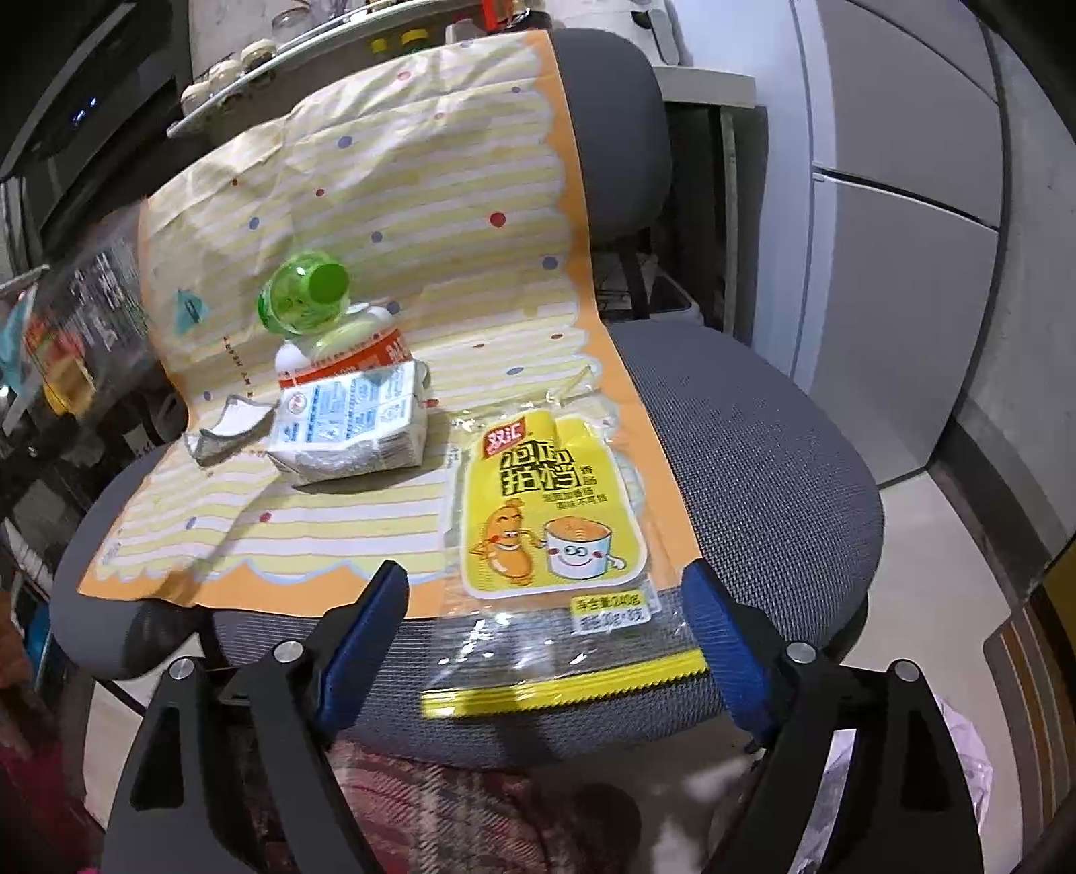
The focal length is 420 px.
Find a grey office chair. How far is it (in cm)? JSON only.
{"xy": [759, 470], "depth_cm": 20.5}
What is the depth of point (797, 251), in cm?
42.7
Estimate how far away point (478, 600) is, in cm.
17.2
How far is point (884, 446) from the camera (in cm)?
59.4
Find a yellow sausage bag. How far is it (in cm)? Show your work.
Pixel: (549, 518)
Endpoints: (460, 510), (627, 492)
Size in pixels = √((627 − 460)² + (510 − 492)²) = 168 px
Actual size ≈ 8.3 cm
Distance from the camera = focal length × actual size ÷ size in pixels = 420 × 8.3 ÷ 168 = 20.8 cm
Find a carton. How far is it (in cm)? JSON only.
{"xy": [349, 421], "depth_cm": 24.7}
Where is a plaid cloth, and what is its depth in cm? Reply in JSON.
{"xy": [458, 801], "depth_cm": 14.8}
